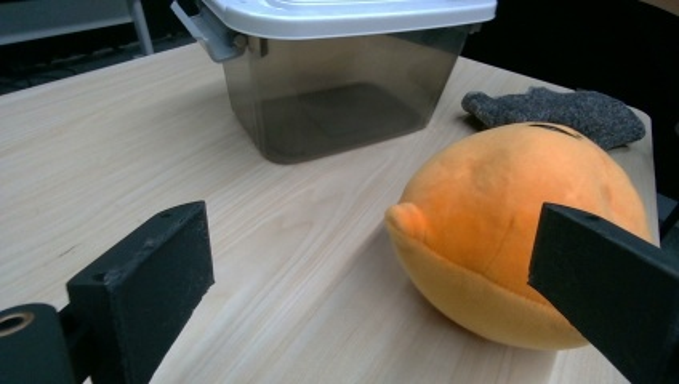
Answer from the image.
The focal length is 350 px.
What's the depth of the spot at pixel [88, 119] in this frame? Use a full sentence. The range from the camera to the spot at pixel [88, 119] is 0.345 m.
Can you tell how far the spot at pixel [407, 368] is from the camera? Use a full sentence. The distance between the lens and the spot at pixel [407, 368] is 0.188 m.
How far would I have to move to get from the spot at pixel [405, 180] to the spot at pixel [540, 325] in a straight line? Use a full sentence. The spot at pixel [405, 180] and the spot at pixel [540, 325] are 0.182 m apart.
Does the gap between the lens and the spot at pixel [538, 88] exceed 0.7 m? No.
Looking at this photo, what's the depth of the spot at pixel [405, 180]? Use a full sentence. The distance from the camera to the spot at pixel [405, 180] comes out to 0.313 m.
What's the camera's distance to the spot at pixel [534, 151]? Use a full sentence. In this image, the depth of the spot at pixel [534, 151] is roughly 0.168 m.
